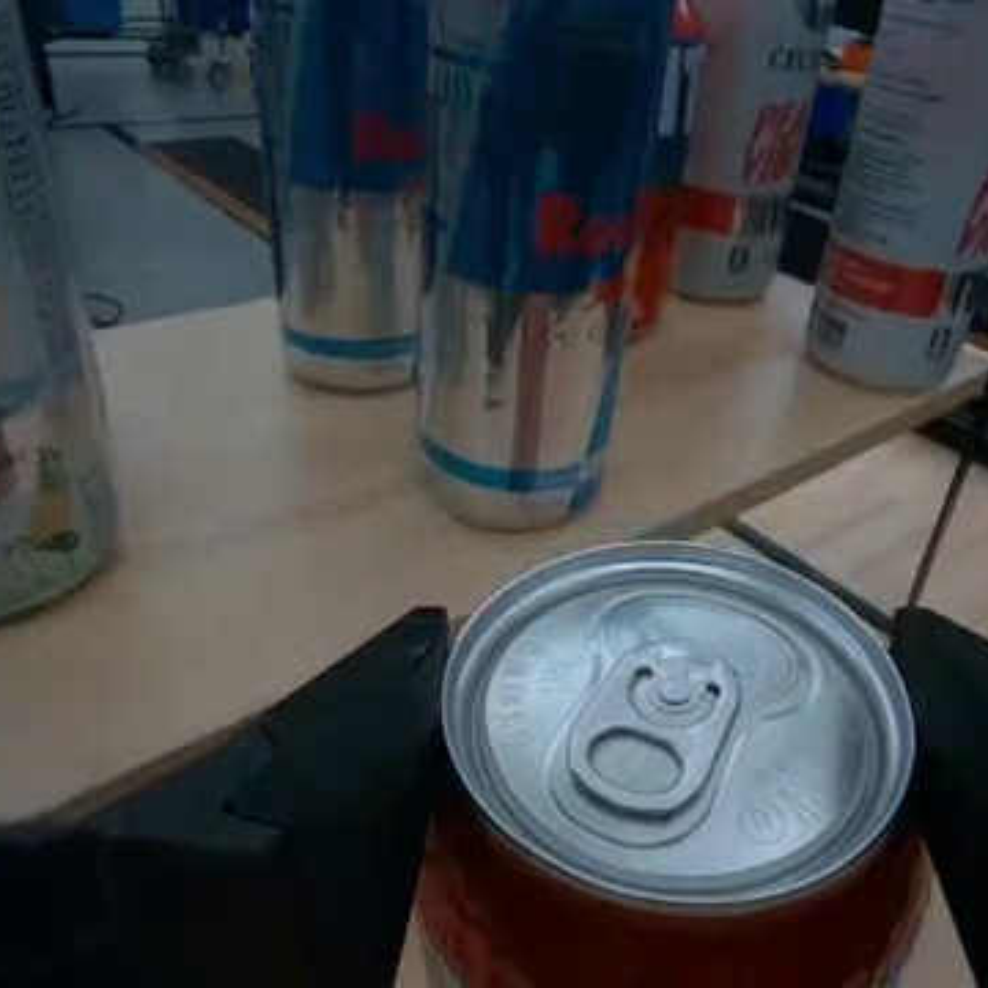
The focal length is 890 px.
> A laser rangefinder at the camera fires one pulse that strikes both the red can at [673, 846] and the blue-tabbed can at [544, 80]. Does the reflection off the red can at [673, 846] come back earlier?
Yes.
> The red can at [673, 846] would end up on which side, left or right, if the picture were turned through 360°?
Right.
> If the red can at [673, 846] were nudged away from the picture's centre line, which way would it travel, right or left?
Right.
